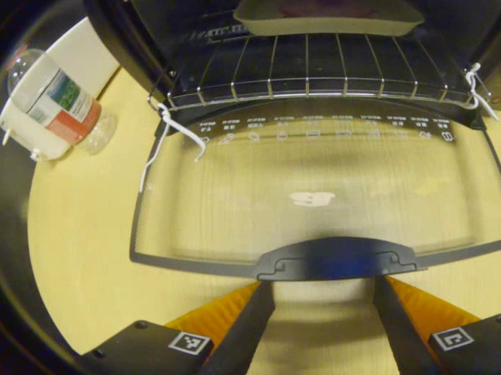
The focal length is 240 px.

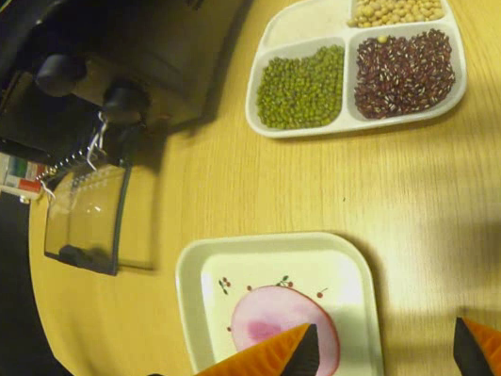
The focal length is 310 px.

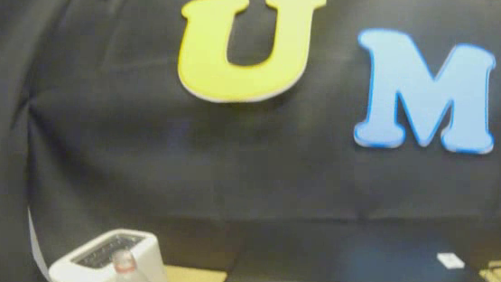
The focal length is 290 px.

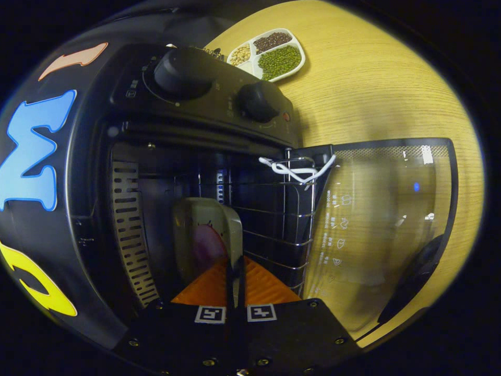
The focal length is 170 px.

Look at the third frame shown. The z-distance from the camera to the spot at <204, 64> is 66.4 centimeters.
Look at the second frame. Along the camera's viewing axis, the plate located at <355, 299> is 15.4 centimeters out.
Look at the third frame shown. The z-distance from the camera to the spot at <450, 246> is 36.8 centimeters.
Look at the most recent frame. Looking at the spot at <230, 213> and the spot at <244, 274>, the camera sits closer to the spot at <244, 274>.
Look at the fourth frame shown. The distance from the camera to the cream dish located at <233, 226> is 13.2 centimeters.
